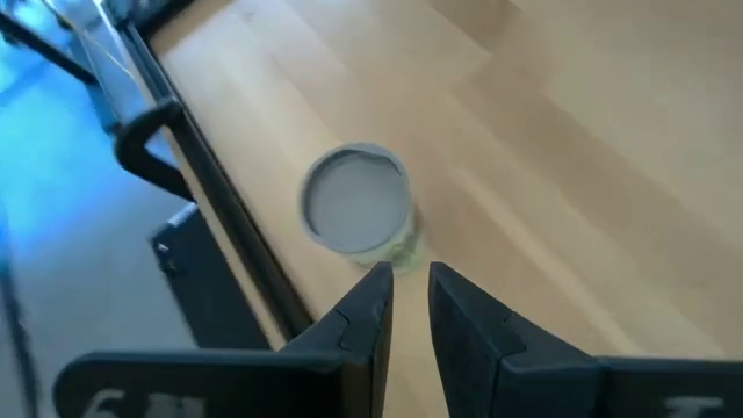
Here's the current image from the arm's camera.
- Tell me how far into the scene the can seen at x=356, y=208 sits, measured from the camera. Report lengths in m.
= 0.211
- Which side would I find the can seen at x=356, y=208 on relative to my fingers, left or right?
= left
